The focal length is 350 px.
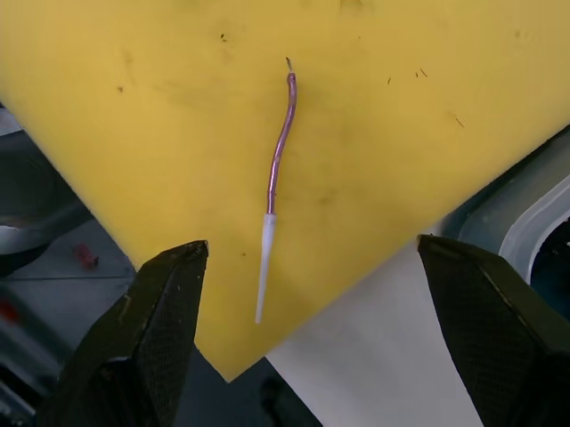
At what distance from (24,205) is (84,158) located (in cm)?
18.6

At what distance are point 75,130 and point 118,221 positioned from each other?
0.037 m

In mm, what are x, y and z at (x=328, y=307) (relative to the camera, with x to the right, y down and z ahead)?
(19, 44, 158)

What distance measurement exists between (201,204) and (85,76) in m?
0.062

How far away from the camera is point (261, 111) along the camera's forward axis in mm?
131

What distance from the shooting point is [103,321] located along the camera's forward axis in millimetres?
64

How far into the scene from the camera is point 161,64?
12.7cm

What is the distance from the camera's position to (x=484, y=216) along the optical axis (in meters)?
0.142

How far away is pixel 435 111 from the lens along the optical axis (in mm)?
138

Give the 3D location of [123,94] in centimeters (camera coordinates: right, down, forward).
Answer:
(-5.9, -4.2, 12.6)

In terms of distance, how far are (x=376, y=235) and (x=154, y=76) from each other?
105mm

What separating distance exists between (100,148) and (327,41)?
0.094m

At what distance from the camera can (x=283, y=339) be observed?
144mm

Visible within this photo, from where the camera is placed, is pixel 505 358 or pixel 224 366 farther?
pixel 224 366

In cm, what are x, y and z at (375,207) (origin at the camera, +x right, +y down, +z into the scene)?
(3.6, -0.1, 14.0)

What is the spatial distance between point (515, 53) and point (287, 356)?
16.1 cm

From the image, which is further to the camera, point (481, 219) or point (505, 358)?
point (481, 219)

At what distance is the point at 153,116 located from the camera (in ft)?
0.421

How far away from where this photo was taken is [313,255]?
14.0 centimetres

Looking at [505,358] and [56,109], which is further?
[56,109]

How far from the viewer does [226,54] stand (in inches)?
5.03
